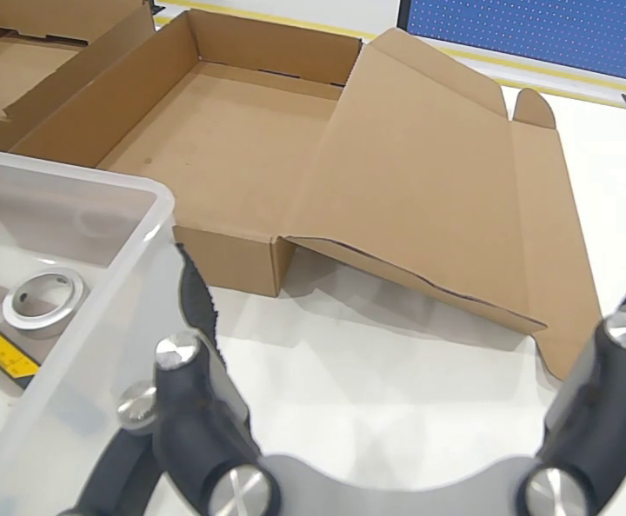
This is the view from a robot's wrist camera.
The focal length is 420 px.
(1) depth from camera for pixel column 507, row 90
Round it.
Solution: approximately 20 inches
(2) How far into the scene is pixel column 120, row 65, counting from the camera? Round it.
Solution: approximately 17 inches
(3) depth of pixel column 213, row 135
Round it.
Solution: approximately 18 inches
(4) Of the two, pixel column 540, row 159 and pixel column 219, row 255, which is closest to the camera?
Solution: pixel column 219, row 255
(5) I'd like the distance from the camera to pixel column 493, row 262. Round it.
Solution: approximately 13 inches
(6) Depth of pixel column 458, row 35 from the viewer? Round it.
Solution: approximately 85 inches
